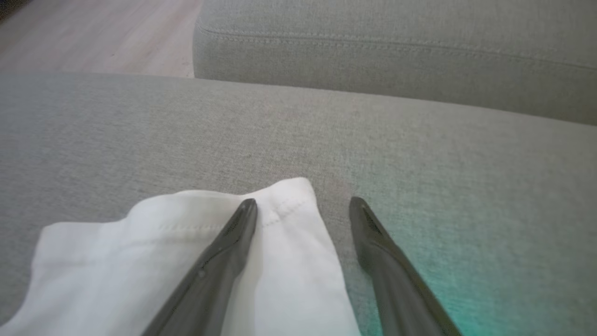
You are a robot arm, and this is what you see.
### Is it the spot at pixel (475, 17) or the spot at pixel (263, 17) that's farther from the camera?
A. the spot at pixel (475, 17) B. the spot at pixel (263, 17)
B

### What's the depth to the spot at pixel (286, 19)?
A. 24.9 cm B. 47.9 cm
A

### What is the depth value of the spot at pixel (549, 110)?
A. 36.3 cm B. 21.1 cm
B

